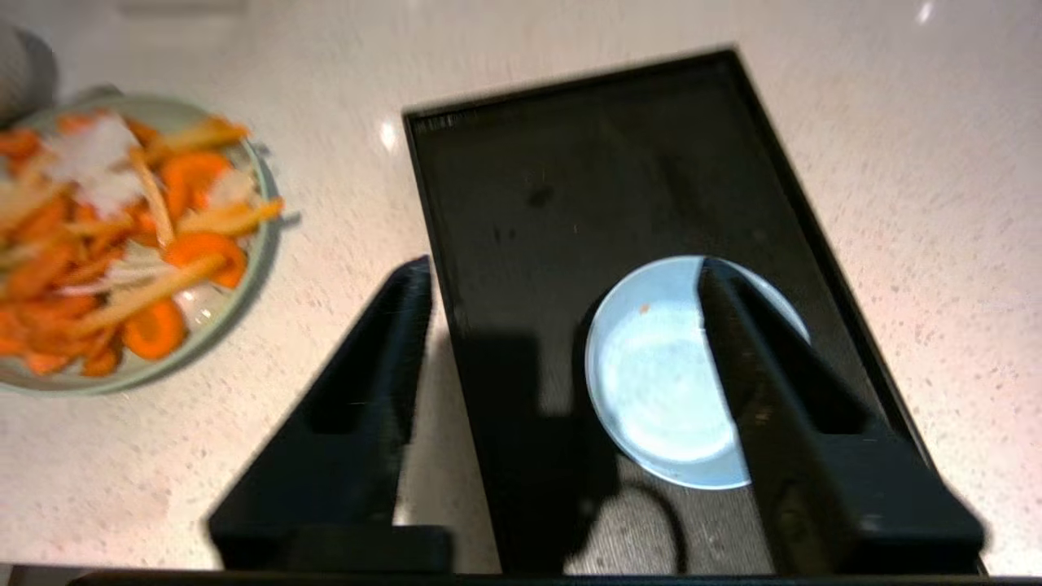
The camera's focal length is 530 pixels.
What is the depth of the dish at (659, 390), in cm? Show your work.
True size ~ 11.5 cm
Edge pixels: (635, 270), (679, 483)
Size in the image = sqrt((679 - 635)**2 + (483 - 270)**2) = 217 px
Depth = focal length * true size / size in the image = 530 * 11.5 / 217 = 28.1 cm
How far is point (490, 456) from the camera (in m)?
0.299
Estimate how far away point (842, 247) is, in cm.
35.1
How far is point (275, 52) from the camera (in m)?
0.375
